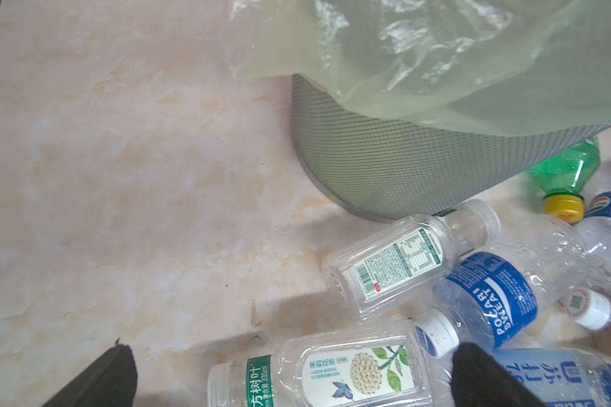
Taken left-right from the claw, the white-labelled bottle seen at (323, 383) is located 1.0 in right.
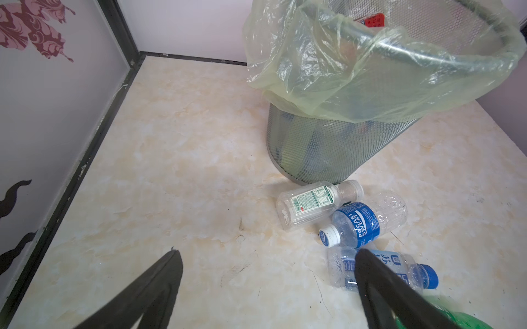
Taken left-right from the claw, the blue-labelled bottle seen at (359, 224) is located 5.9 in right.
